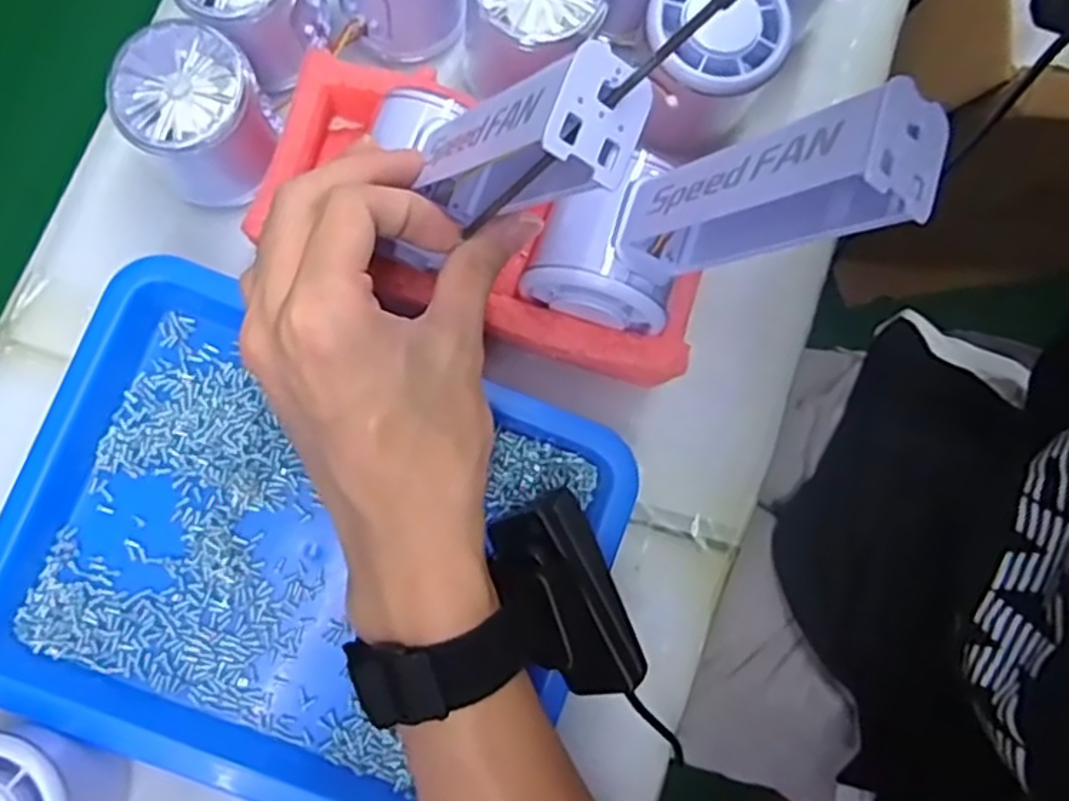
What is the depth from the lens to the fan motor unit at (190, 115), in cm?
34.0
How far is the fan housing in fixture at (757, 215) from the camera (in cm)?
26.6
